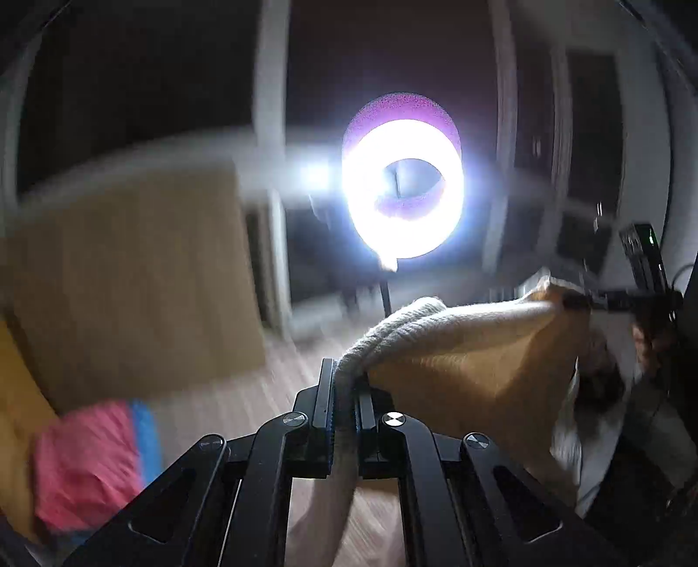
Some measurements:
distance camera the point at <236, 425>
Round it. 18 inches
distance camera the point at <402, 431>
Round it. 3 inches
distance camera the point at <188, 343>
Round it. 21 inches
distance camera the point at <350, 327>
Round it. 30 inches
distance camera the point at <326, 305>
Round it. 34 inches
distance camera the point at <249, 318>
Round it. 24 inches
